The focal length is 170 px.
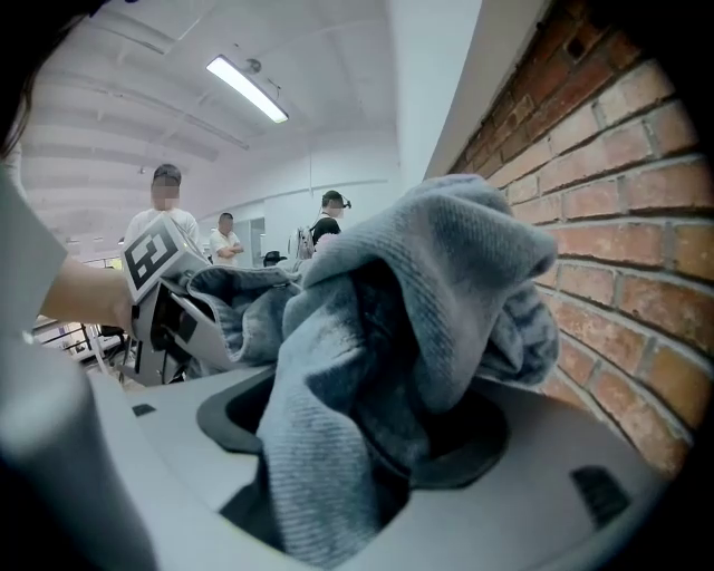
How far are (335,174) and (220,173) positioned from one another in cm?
281.5

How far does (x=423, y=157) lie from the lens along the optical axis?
665 millimetres

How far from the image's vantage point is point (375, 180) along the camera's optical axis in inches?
88.69

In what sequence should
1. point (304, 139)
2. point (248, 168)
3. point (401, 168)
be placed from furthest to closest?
point (248, 168) > point (304, 139) > point (401, 168)

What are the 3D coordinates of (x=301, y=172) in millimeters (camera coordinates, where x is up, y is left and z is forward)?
(1894, 811, 2475)

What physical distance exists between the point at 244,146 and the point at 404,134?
10.488 ft

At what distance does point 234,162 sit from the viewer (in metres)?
2.686

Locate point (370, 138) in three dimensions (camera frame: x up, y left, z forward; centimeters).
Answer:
(224.0, -32.2, 210.1)

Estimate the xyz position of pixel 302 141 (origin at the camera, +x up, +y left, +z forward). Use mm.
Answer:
(2483, 813, 2334)

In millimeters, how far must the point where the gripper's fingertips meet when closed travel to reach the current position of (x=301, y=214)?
2933

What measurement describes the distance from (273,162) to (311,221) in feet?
4.697

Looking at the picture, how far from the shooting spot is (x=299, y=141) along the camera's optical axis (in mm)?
2345

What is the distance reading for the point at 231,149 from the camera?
258.3 centimetres

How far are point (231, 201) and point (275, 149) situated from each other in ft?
4.592

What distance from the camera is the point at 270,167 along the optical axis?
257.3 centimetres

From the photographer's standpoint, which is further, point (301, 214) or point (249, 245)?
point (249, 245)

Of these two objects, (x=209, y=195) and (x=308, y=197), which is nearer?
(x=308, y=197)

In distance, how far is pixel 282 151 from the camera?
245.0cm

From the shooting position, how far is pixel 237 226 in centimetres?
312.9

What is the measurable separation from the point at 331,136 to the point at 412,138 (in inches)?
83.37

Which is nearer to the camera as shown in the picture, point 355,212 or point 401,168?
point 401,168

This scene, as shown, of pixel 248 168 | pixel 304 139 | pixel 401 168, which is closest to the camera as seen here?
pixel 401 168

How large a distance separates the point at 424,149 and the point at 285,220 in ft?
8.666

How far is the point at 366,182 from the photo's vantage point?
229.0 cm

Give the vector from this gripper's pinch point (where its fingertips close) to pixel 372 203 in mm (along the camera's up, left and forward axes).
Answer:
(1260, -334, 2244)

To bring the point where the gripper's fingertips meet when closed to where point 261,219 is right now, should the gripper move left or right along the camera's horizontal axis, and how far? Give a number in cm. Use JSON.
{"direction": "left", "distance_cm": 171.1}
